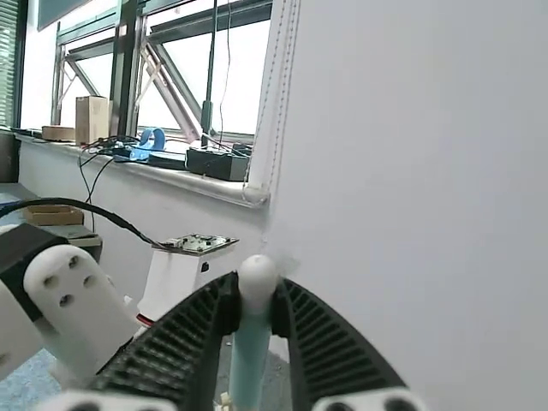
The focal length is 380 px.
[request] What's the spatial distance between the cardboard box at (x=92, y=120) and the sill at (x=164, y=179)? Report lengths in centimetres.
[reply] About 51.3 cm.
[request] What's the actual width across the cardboard box? Report lengths in centimetres.
[reply] About 10.1 cm.
[request] Along the viewing direction, how far away is the cardboard box? Report lengths in centimetres.
[reply] About 117.7 cm.
